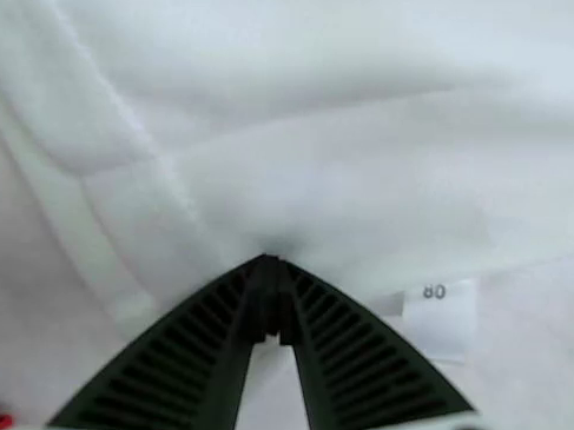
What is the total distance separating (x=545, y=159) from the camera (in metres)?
0.120

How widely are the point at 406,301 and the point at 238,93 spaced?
7.0 cm

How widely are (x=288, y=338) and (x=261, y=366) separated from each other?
0.010 metres

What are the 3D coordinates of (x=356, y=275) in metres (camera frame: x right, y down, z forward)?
(0.019, 0.016, 0.142)

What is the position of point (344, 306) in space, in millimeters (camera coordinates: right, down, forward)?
(13, 21, 121)

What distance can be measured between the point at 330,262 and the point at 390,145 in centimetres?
3.5

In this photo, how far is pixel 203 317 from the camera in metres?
0.122

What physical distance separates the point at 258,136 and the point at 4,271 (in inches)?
2.60

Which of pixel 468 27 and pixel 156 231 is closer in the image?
pixel 468 27

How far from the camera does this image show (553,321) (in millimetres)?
122

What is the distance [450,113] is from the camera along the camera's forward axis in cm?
11.3

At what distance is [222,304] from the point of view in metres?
0.124

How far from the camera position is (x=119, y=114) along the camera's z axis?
11.4cm

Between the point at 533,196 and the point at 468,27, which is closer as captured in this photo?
the point at 468,27

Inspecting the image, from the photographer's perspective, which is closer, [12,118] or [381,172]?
[12,118]

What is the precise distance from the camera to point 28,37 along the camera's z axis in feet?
0.353

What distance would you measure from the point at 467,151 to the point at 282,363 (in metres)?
0.069

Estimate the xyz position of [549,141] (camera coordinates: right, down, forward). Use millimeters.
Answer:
(57, -16, 115)

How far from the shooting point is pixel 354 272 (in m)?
0.142

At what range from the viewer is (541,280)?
119 millimetres

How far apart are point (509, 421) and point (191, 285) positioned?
8.7cm
